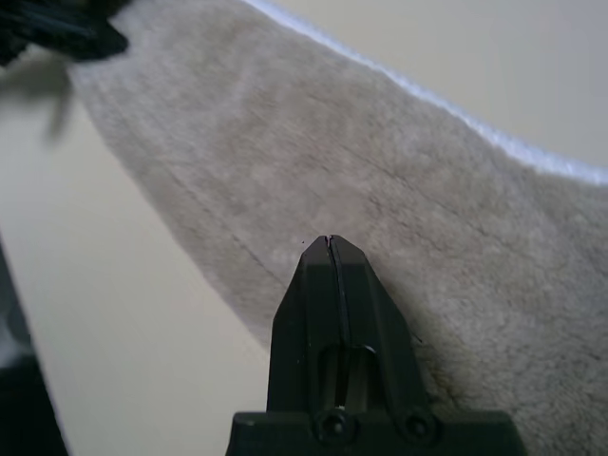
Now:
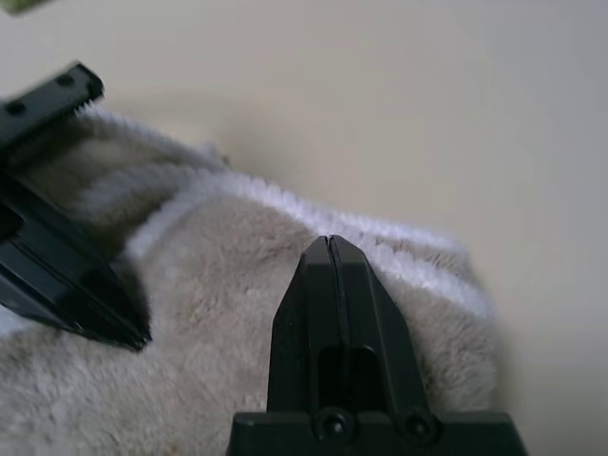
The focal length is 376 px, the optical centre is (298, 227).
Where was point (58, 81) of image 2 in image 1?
out of view
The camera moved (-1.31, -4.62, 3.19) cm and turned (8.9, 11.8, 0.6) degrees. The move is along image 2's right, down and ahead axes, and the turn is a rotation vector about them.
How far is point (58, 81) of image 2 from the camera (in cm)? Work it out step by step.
Same point in image 1: out of view, so can't triangulate
Depth ≈ 14.5 cm
